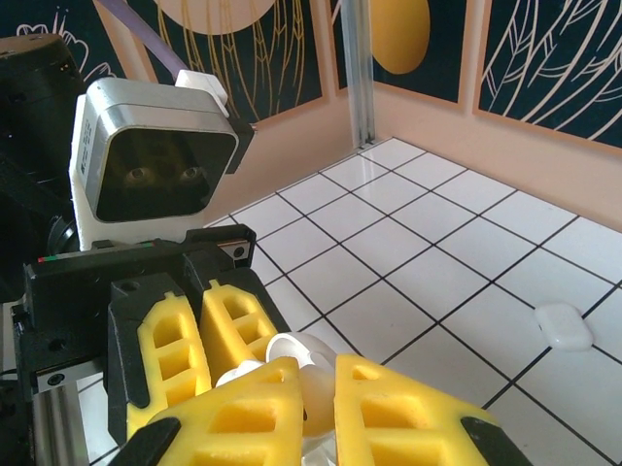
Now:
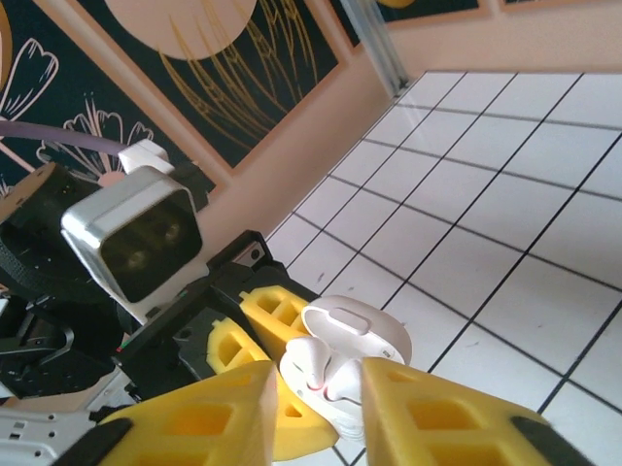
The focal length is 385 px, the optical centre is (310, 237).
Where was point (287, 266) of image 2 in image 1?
hidden
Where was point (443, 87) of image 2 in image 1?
[404, 157]
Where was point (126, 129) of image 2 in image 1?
[90, 63]
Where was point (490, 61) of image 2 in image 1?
[449, 150]
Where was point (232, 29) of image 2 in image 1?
[238, 20]
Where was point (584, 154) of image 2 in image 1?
[504, 255]
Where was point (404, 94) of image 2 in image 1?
[368, 149]
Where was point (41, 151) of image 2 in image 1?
out of view
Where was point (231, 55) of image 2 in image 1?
[228, 44]
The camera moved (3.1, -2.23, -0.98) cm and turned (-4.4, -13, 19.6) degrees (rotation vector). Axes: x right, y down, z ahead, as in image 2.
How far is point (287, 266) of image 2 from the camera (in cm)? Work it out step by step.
Match in image 1: hidden, so can't triangulate
Estimated depth ~ 63.9 cm
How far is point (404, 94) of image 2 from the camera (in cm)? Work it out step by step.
Match in image 1: (368, 149)
Lens distortion: small
With the camera's turn undone = (368, 149) rotated by (4.4, 13, -19.6) degrees = (421, 81)
Parallax in x = 421 - 404 = 17 px
Pixels from centre = 421 - 310 = 111 px
Depth = (focal length * move right - pixels from centre * move ahead) / parallax = (385 * 3.1 - 111 * (-0.98)) / 17 = (1193.5 - (-108.78)) / 17 = 1302.28 / 17 = 76.6 cm
